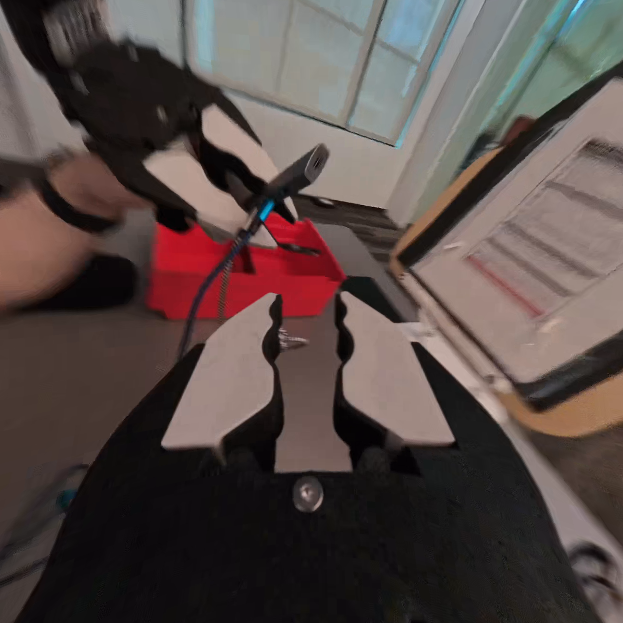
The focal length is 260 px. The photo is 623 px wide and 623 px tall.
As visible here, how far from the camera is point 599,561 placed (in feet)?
0.657

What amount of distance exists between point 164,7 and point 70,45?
277.6cm

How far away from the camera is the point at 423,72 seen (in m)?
2.672

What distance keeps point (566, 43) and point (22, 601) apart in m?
5.204

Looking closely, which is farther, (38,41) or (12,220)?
(12,220)

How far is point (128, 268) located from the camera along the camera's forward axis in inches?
17.06

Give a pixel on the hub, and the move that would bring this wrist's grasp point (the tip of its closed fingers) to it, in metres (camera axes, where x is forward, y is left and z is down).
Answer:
(300,172), offset (-0.015, 0.004, -0.062)

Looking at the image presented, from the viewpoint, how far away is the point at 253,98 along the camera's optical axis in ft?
7.719

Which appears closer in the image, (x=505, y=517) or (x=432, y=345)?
(x=505, y=517)

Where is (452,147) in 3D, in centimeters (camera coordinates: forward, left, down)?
(297.4, -160.4, -186.6)

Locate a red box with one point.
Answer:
(242, 269)

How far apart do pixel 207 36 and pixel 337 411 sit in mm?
2993

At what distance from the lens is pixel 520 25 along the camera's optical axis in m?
2.365

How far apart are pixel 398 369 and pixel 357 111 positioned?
3384 mm

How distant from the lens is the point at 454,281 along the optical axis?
1.224 ft

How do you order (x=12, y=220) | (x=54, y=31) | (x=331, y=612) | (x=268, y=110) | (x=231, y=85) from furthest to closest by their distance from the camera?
(x=268, y=110)
(x=231, y=85)
(x=12, y=220)
(x=54, y=31)
(x=331, y=612)

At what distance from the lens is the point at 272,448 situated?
12.20 inches

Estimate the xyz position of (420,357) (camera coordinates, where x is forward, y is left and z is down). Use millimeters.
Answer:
(87, -36, 15)

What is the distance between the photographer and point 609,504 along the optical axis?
1.210 metres
